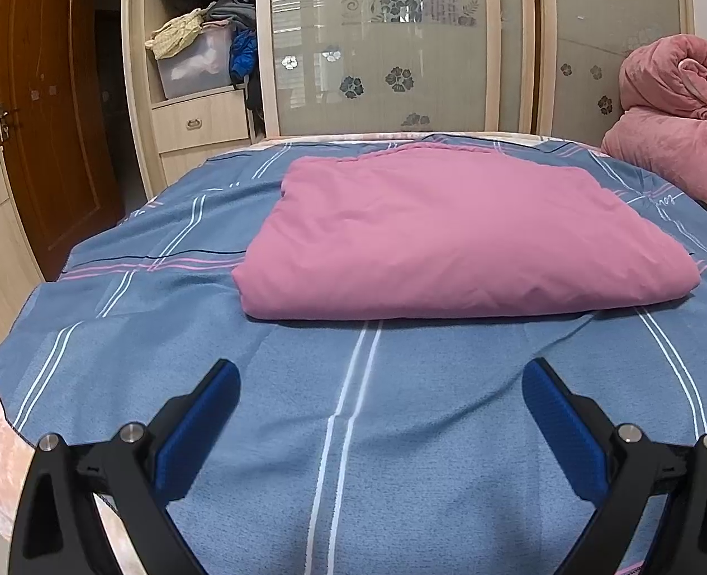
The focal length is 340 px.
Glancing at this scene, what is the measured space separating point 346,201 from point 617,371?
13.06 inches

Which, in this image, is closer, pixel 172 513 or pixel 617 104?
pixel 172 513

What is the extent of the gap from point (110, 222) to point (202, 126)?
52.20 inches

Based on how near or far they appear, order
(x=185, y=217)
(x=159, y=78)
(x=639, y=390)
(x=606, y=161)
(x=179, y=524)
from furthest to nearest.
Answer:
(x=159, y=78) > (x=606, y=161) > (x=185, y=217) > (x=639, y=390) > (x=179, y=524)

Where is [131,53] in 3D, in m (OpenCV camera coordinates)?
(-0.895, -0.872, 0.888)

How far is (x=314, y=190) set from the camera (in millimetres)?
419

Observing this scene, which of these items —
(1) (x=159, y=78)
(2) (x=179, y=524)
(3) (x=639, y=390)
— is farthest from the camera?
(1) (x=159, y=78)

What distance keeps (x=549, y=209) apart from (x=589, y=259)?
0.08m

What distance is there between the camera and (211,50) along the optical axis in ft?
3.25

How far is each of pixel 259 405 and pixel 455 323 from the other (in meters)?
0.18

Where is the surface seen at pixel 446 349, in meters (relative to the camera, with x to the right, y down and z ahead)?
(0.078, 0.053, 0.279)

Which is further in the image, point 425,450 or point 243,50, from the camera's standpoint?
point 243,50

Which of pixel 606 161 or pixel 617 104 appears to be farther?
pixel 617 104

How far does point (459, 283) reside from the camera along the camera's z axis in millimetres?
283

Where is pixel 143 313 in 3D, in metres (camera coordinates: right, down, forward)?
(-0.222, 0.031, 0.314)

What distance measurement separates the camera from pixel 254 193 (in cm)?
54.3

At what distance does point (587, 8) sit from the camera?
71.6cm

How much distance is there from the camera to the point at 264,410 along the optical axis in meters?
0.23

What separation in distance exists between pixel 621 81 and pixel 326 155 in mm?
1081

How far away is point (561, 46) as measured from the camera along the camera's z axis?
33.07 inches

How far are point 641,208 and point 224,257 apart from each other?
773mm

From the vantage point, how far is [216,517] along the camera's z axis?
0.544ft

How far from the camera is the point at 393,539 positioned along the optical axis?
0.519 ft
